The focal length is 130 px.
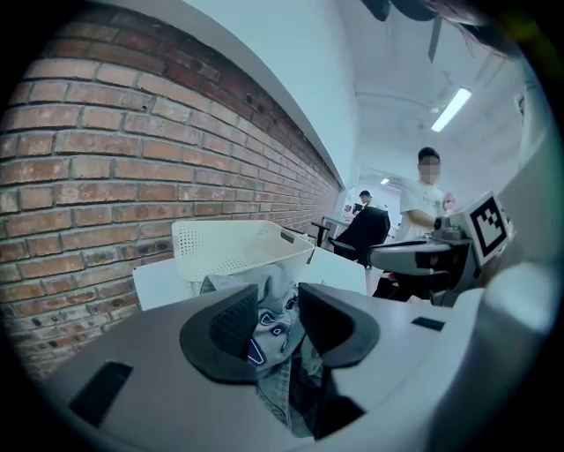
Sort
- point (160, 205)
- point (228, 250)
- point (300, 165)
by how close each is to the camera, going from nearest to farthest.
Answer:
point (160, 205) → point (228, 250) → point (300, 165)

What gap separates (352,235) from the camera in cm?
134.4

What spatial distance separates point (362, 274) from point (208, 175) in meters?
0.786

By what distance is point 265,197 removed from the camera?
0.723m

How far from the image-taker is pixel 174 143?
28.0 centimetres

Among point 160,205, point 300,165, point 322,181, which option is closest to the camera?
point 160,205

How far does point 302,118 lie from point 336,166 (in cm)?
91.7

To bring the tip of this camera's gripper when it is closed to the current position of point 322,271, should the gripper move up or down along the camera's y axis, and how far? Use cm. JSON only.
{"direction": "down", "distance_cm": 15.6}

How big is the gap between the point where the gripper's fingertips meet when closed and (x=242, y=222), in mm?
390

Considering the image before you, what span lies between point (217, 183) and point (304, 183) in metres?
0.810

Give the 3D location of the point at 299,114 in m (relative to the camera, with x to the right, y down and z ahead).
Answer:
(0.092, -0.530, 0.537)

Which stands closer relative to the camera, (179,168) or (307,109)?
(179,168)

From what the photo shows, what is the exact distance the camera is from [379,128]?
2.349 m

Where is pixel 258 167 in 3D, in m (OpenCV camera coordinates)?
(-0.103, -0.266, 0.600)

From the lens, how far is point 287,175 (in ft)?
2.753

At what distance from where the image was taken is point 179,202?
35.6 cm

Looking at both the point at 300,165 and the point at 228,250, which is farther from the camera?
the point at 300,165

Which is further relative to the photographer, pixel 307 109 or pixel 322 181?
pixel 322 181

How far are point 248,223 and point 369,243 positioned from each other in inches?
46.13

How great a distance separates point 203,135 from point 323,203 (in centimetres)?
183.1

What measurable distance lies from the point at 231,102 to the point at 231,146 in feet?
0.542

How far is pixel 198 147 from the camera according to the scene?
13.66 inches

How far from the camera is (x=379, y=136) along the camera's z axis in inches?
95.60

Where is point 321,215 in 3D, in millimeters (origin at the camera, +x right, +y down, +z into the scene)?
(648, -114, 2040)

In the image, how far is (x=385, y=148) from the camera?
8.124 ft

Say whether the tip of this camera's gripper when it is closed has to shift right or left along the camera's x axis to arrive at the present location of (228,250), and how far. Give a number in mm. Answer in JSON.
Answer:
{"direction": "left", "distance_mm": 194}

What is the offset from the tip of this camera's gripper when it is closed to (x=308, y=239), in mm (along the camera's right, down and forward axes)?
(124, 23, 491)
